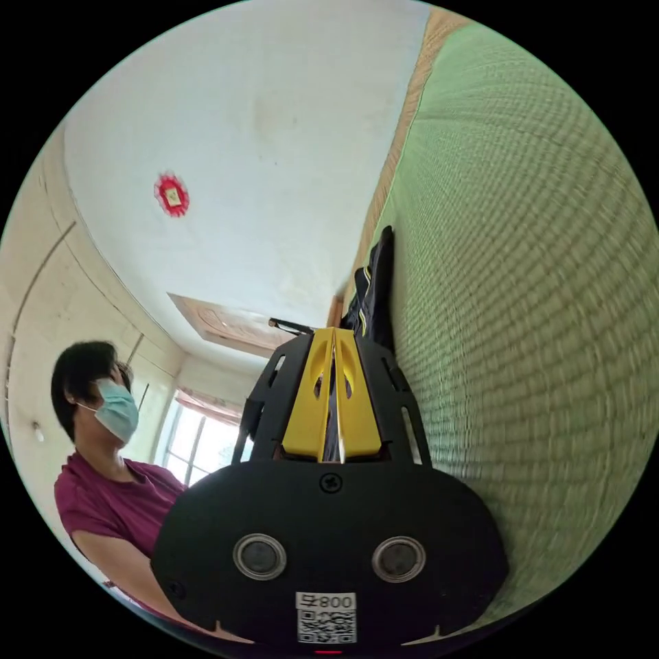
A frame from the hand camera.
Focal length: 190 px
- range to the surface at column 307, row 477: 4.5 cm
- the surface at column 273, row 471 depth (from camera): 4.6 cm
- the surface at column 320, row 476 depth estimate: 4.6 cm
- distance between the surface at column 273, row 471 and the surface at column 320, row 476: 1.4 cm
